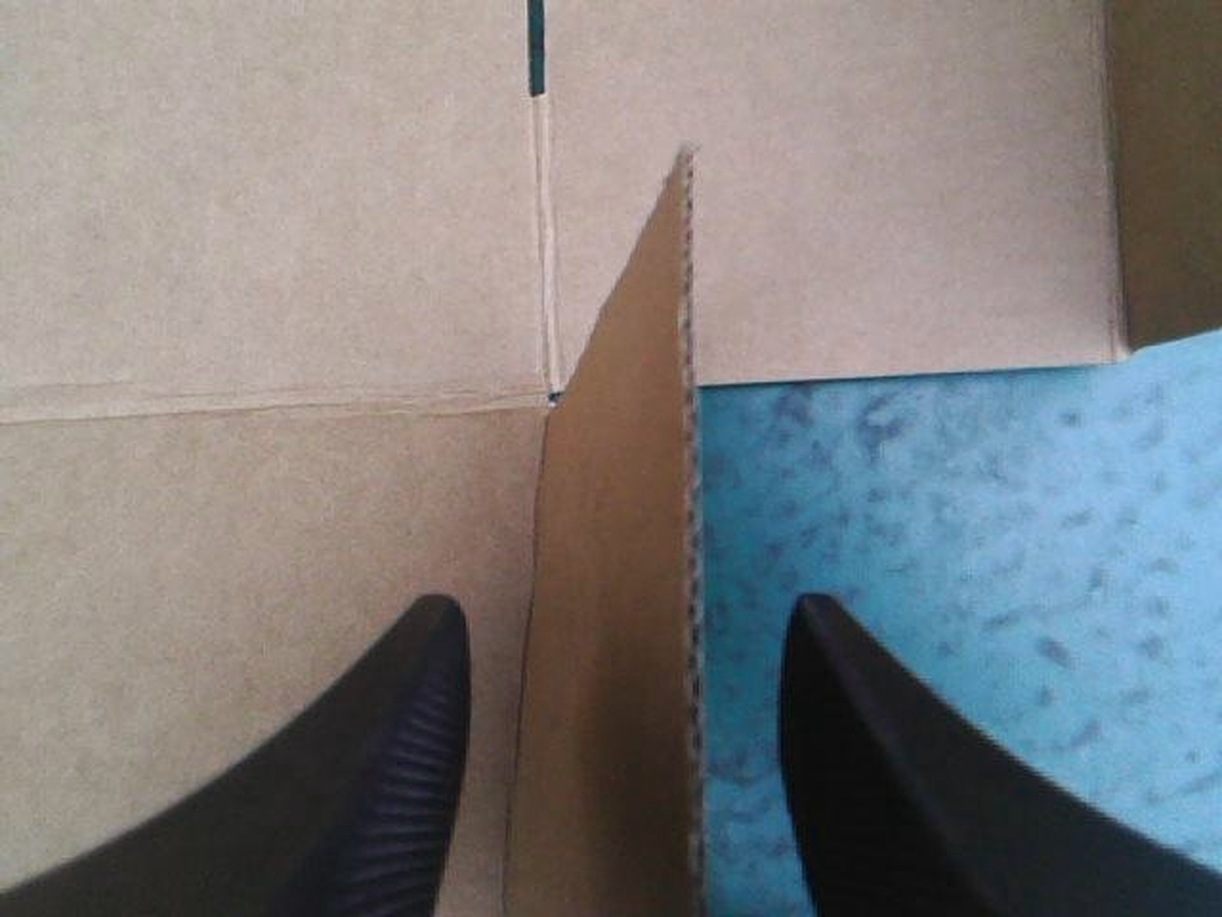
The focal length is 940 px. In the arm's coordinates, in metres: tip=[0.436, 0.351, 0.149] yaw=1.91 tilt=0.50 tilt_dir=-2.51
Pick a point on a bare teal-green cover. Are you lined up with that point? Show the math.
Bare teal-green cover: at (955, 518)
Where the gripper would land: (619, 662)
Gap right in the image ≈ 0.053 m
Gap up in the image ≈ 0.020 m
Image right, in the arm's axes = (cos(yaw), sin(yaw)) = (cos(1.91), sin(1.91)) = (-0.333, 0.943)
Image up, in the arm's axes = (-sin(yaw), cos(yaw)) = (-0.943, -0.333)
Move = gap right × image right + gap up × image up = 0.053 × (-0.333, 0.943) + 0.020 × (-0.943, -0.333) = (-0.037, 0.043) m
Goal = tip + move = (0.436, 0.351) + (-0.037, 0.043) = (0.399, 0.394) m
Length of the move = √((-0.037)² + 0.043²) = 0.057 m
Lined up (within 0.02 m)? 0.057 ≥ 0.02, so no
